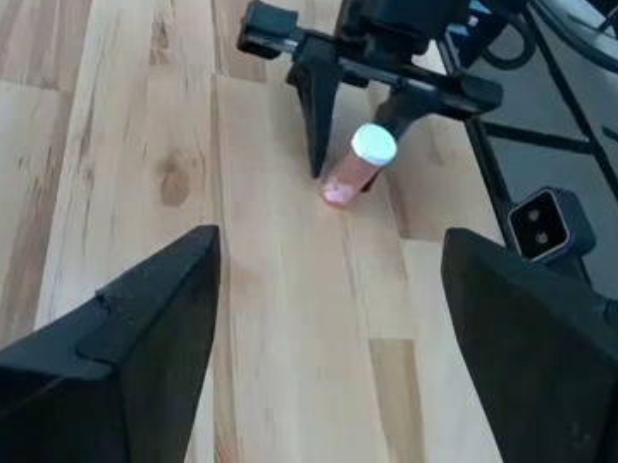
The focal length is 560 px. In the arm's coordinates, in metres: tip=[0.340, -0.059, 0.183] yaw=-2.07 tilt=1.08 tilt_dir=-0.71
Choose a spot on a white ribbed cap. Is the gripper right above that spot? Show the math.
White ribbed cap: at (374, 141)
Going straight down, the gripper lands at: (156, 458)
Error right in the image ≈ 0.095 m
Error up in the image ≈ 0.168 m
Image right, in the arm's axes = (cos(yaw), sin(yaw)) = (cos(-2.07), sin(-2.07)) = (-0.479, -0.878)
Image up, in the arm's axes = (-sin(yaw), cos(yaw)) = (0.878, -0.479)
Move = error right * image right + error up * image up = 0.095 * (-0.479, -0.878) + 0.168 * (0.878, -0.479) = (0.102, -0.164) m
New position = tip + move = (0.340, -0.059) + (0.102, -0.164) = (0.442, -0.223) m
Length of the move = sqrt(0.102^2 + (-0.164)^2) = 0.193 m
Lined up (within 0.02 m)? 0.193 >= 0.02, so no
